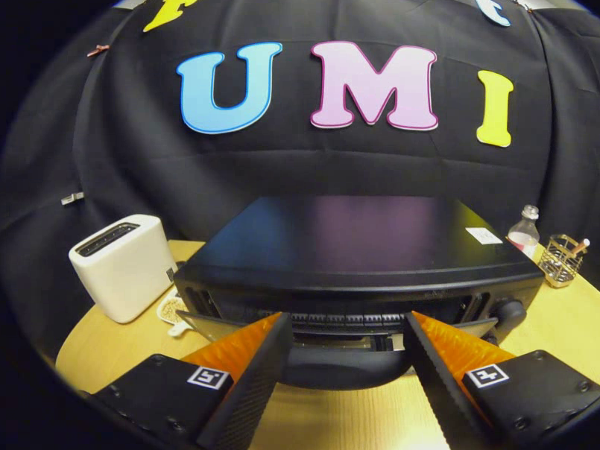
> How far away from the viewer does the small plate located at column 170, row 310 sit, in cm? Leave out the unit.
34.7
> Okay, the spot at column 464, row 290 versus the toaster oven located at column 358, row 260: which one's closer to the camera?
spot at column 464, row 290
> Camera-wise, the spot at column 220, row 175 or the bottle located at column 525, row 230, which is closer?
bottle located at column 525, row 230
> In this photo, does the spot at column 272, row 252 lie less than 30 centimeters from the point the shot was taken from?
yes
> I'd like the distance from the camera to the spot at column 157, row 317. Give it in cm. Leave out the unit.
34.6
